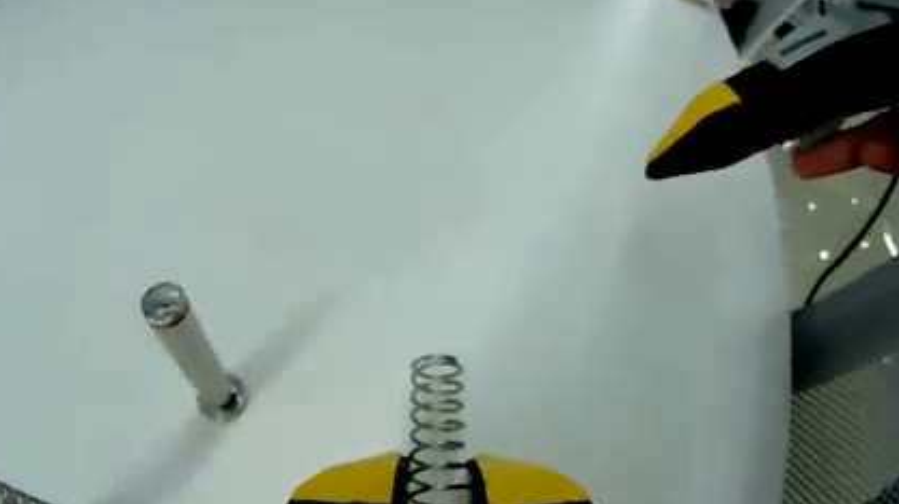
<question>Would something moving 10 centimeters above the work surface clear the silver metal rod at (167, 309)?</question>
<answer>yes</answer>
